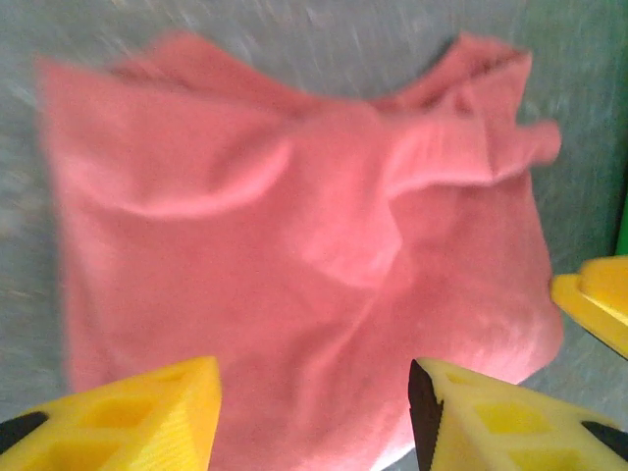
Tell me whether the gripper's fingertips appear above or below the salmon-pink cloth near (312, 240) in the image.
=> In the image, the gripper's fingertips are below the salmon-pink cloth near (312, 240).
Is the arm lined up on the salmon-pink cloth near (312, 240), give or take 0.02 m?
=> yes
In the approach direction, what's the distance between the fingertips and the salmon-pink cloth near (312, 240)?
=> That'd be 0.089 m.
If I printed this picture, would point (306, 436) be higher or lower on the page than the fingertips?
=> In the picture, point (306, 436) appears lower than the fingertips.
